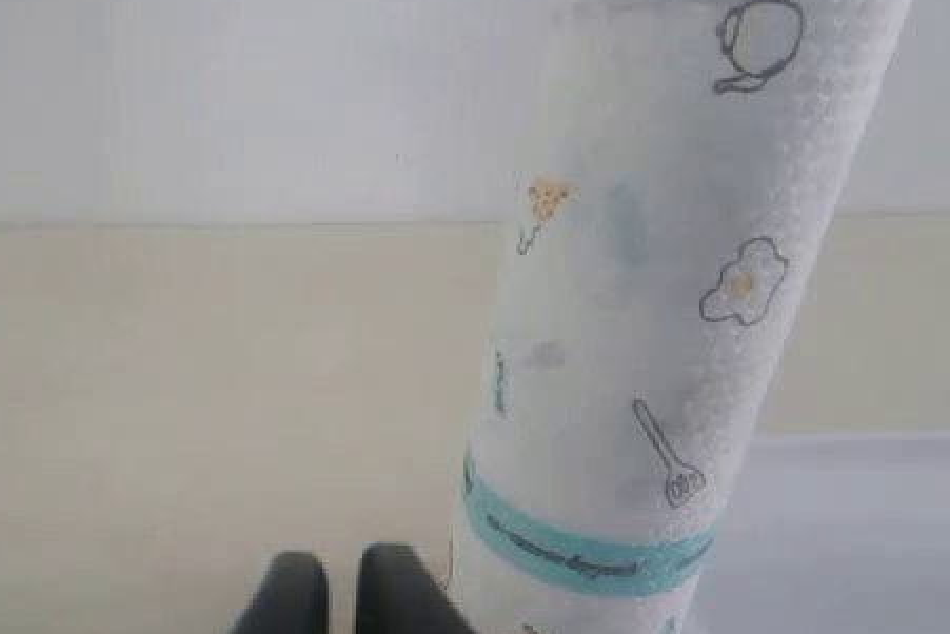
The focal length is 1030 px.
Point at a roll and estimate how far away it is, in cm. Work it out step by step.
Location: (662, 338)
Opposite edges: (512, 241), (785, 341)
Size in pixels = √((785 − 512)² + (341 − 241)²) = 291 px
Actual size ≈ 7.5 cm
Distance = focal length × actual size / size in pixels = 1030 × 7.5 / 291 = 26.5 cm
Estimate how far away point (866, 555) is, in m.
0.421
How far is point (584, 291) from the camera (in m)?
0.264
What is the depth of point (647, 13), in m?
0.227
